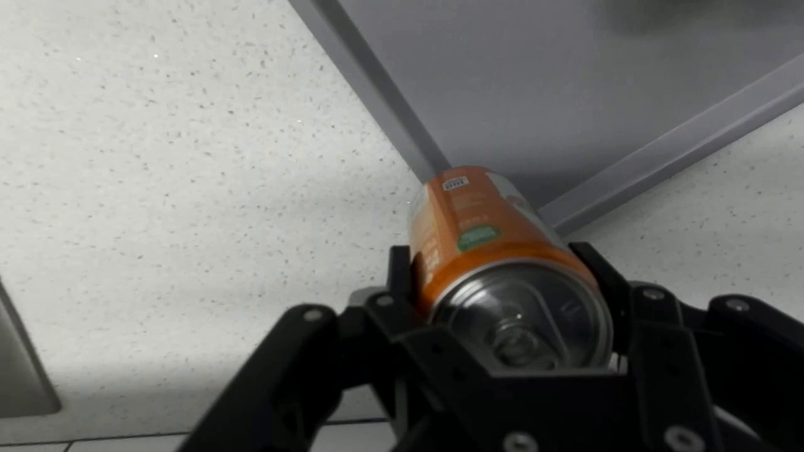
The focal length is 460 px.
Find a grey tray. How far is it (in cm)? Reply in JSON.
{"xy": [581, 95], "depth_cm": 28.4}
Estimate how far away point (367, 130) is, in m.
0.292
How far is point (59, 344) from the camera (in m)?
0.359
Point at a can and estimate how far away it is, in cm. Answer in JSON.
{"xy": [506, 286], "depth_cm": 12.9}
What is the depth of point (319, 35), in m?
0.250
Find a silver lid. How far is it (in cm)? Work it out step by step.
Position in the image: (523, 312)
Edge pixels: (434, 315), (609, 315)
Span in pixels = 609 − 434 = 175 px
Real span ≈ 5.0 cm
Depth = focal length × real span ÷ span in pixels = 460 × 5.0 ÷ 175 = 13.1 cm
